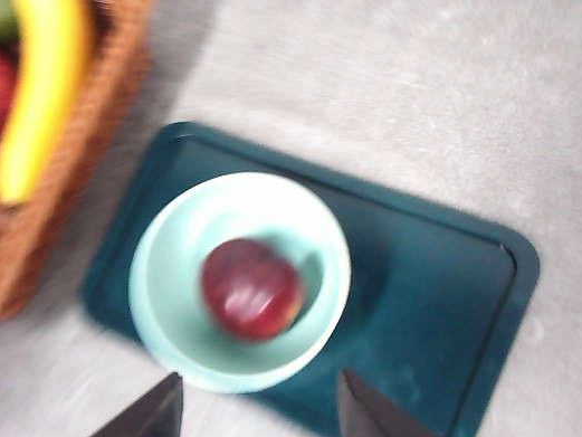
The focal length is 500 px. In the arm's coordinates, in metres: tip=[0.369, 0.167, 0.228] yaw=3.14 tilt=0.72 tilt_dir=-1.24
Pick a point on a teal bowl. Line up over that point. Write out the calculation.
Teal bowl: at (265, 207)
Spot straight below the gripper: (345, 410)
Gap right in the picture ≈ -0.040 m
Gap up in the picture ≈ 0.119 m
Picture right, in the arm's axes = (cos(yaw), sin(yaw)) = (cos(3.14), sin(3.14)) = (-1.000, 0.002)
Picture up, in the arm's axes = (-sin(yaw), cos(yaw)) = (-0.002, -1.000)
Move = gap right · picture right + gap up · picture up = -0.040 · (-1.000, 0.002) + 0.119 · (-0.002, -1.000) = (0.040, -0.119) m
New position = tip + move = (0.369, 0.167) + (0.040, -0.119) = (0.409, 0.048) m
Length of the move = √(0.040² + (-0.119)²) = 0.126 m
Lined up already (within 0.02 m)? 0.126 ≥ 0.02, so no
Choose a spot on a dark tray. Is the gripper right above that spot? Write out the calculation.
Dark tray: at (444, 279)
Spot straight below the gripper: (345, 410)
Gap right in the picture ≈ 0.063 m
Gap up in the picture ≈ 0.076 m
Picture right, in the arm's axes = (cos(yaw), sin(yaw)) = (cos(3.14), sin(3.14)) = (-1.000, 0.002)
Picture up, in the arm's axes = (-sin(yaw), cos(yaw)) = (-0.002, -1.000)
Move = gap right · picture right + gap up · picture up = 0.063 · (-1.000, 0.002) + 0.076 · (-0.002, -1.000) = (-0.063, -0.076) m
New position = tip + move = (0.369, 0.167) + (-0.063, -0.076) = (0.306, 0.091) m
Length of the move = √((-0.063)² + (-0.076)²) = 0.099 m
Lined up (within 0.02 m)? 0.099 ≥ 0.02, so no
